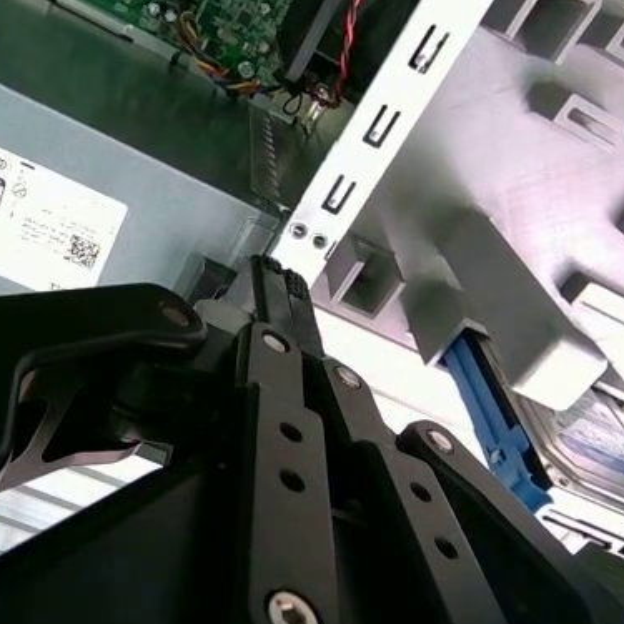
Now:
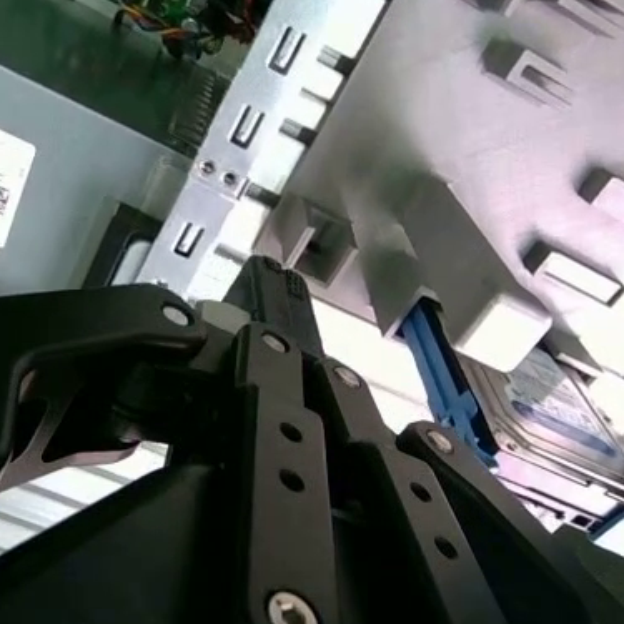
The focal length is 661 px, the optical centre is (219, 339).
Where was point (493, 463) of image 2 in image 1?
[547, 498]
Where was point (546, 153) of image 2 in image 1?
[586, 189]
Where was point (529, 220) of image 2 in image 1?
[568, 252]
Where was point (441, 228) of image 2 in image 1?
[488, 265]
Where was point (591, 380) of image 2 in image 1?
out of view
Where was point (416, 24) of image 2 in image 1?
[464, 66]
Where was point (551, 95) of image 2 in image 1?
[594, 135]
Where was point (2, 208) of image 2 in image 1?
[91, 262]
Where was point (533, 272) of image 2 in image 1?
[570, 301]
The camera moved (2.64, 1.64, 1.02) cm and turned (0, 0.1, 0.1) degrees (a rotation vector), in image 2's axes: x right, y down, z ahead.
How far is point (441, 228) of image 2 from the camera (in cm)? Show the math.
Same point in image 1: (488, 265)
Lens distortion: small
Corrected for the turn = (488, 265) rotated by (0, -0.1, -0.1) degrees = (487, 265)
Parallax in x = 487 - 441 = 46 px
Pixels from centre = 487 - 219 = 268 px
Depth = (focal length * move right - pixels from centre * move ahead) / parallax = (661 * 2.64 - 268 * 1.02) / 46 = (1745.04 - 273.36) / 46 = 1471.68 / 46 = 32.0 cm
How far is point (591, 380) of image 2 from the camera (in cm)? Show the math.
Same point in image 1: out of view, so can't triangulate
Depth by eye: about 37.2 cm
